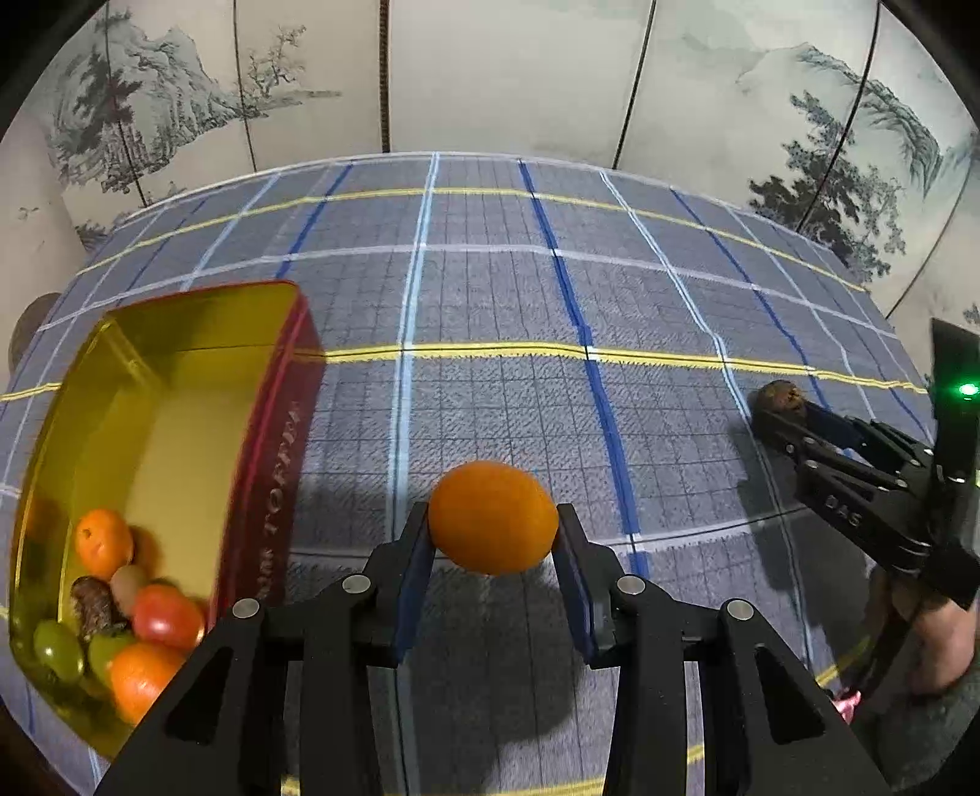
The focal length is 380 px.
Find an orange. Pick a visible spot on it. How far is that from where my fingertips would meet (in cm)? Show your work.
Where the fingertips would meet: pixel (490, 512), depth ~ 13.1 cm
Orange: pixel (491, 518), depth ~ 9.4 cm
Forward = object depth - fingertip depth = 9.4 - 13.1 = -3.7 cm
Right of the fingertips ~ 0.0 cm
Down from the fingertips ~ -0.8 cm
Straight-line distance = sqrt(forward**2 + right**2 + down**2) = sqrt((-3.7)**2 + 0.0**2 + (-0.8)**2) = 3.8 cm
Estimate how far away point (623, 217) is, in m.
0.322
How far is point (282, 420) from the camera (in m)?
0.138
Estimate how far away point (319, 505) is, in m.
0.150
